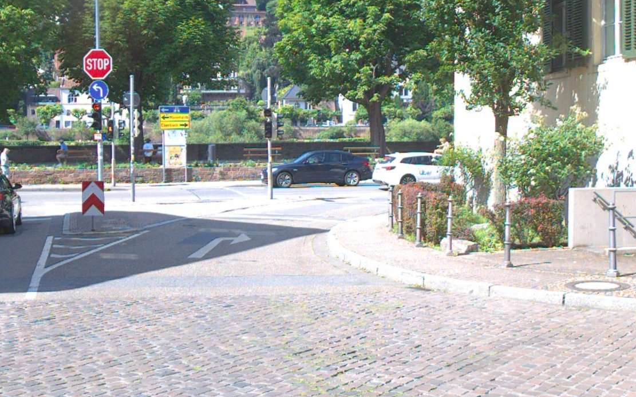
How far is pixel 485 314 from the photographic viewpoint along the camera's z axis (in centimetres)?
978

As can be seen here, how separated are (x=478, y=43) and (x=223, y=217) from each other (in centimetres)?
1004

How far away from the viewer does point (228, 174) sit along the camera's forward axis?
4566 centimetres

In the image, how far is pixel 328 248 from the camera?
17387 mm

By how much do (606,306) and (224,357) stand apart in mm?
4913

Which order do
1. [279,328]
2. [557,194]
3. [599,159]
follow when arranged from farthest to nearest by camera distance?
[599,159] → [557,194] → [279,328]

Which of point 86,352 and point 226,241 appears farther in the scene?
point 226,241

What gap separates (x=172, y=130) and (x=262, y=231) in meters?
25.3

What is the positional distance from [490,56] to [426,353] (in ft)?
32.9

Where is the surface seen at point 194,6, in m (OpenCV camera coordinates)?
(-6.76, -10.06, 50.34)

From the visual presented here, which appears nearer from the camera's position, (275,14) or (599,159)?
(599,159)

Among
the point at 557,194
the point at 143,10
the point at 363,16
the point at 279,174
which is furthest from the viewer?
the point at 363,16

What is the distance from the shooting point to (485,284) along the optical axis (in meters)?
11.7

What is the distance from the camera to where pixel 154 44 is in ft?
165

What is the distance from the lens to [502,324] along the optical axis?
924 centimetres

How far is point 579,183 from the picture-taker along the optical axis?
15112 mm

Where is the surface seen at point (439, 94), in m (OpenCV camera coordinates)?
(6.95, -5.69, 53.43)

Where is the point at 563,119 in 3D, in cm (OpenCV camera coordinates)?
(419, -129, 1611)

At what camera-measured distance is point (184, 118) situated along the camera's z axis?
147ft

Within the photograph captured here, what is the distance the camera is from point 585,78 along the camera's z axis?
17.7 m

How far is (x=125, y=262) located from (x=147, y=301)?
4.24 metres

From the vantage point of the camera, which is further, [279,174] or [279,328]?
[279,174]

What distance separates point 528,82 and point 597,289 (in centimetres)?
698
